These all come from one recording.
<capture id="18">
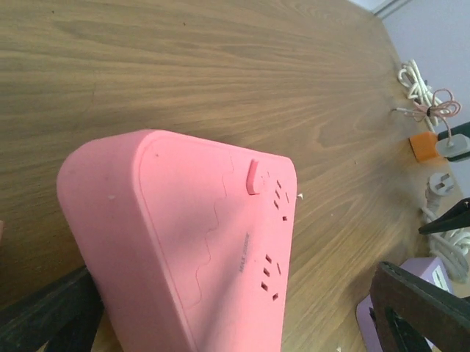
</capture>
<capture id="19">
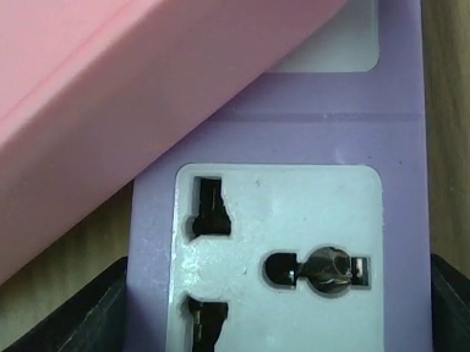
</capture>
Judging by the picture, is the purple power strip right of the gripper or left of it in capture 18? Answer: Right
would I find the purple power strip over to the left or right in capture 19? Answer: Right
